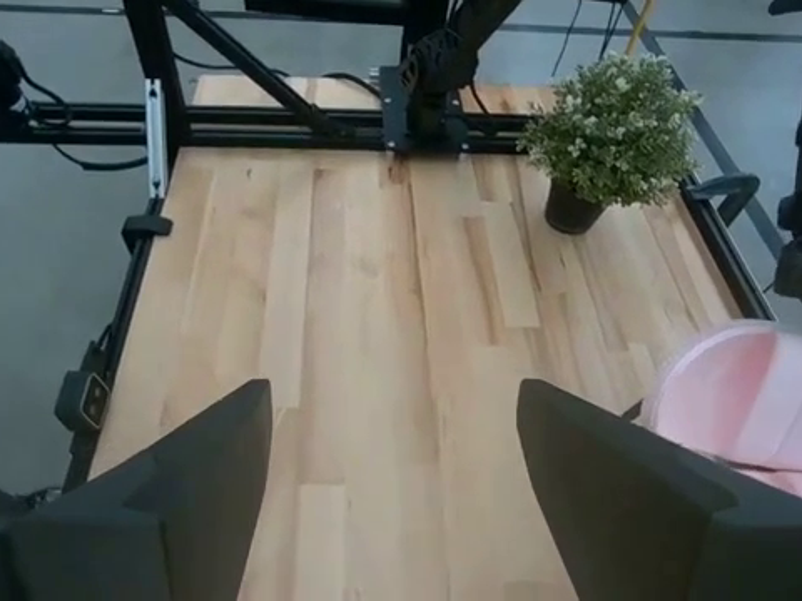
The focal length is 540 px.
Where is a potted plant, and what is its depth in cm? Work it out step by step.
Pixel: (610, 141)
Opposite edges: (587, 67), (640, 203)
Apparent size = sqrt((640 - 587)^2 + (203 - 67)^2) = 146 px
True size: about 15.9 cm
Distance from the camera = focal length * true size / apparent size = 540 * 15.9 / 146 = 58.8 cm
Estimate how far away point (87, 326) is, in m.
1.625
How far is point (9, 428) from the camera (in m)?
1.423
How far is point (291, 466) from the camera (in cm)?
52.4
